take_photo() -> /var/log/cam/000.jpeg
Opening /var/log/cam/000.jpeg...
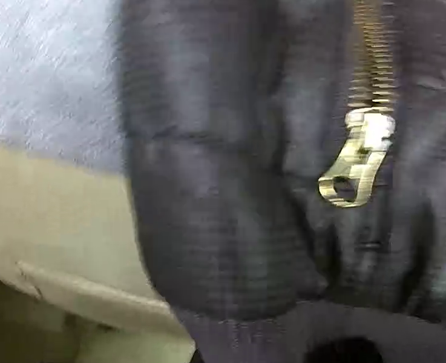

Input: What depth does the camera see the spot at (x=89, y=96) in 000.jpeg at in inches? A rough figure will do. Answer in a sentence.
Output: The camera is separated from the spot at (x=89, y=96) in 000.jpeg by 4 inches.
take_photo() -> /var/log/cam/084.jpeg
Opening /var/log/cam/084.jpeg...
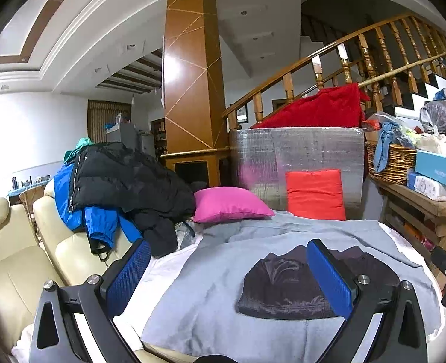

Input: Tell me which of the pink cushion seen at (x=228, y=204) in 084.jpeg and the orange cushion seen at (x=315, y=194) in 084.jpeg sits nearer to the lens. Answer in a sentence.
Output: In the comparison between the pink cushion seen at (x=228, y=204) in 084.jpeg and the orange cushion seen at (x=315, y=194) in 084.jpeg, the closer to the camera is the pink cushion.
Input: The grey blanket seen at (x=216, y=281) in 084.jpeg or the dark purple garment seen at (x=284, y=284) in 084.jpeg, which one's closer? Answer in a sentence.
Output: Of the grey blanket seen at (x=216, y=281) in 084.jpeg and the dark purple garment seen at (x=284, y=284) in 084.jpeg, the one nearer the lens is the dark purple garment.
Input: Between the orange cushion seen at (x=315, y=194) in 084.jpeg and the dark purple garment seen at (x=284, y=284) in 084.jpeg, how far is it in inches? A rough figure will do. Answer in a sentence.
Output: The segment joining the dark purple garment seen at (x=284, y=284) in 084.jpeg and the orange cushion seen at (x=315, y=194) in 084.jpeg has a length of 31 inches.
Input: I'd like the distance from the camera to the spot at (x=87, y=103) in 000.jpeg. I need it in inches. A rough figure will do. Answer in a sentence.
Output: The z-distance from the camera to the spot at (x=87, y=103) in 000.jpeg is 4 inches.
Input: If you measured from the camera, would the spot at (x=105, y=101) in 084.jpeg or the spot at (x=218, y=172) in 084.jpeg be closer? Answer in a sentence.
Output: In the depth comparison of the spot at (x=105, y=101) in 084.jpeg and the spot at (x=218, y=172) in 084.jpeg, the closer one is the spot at (x=218, y=172) in 084.jpeg.
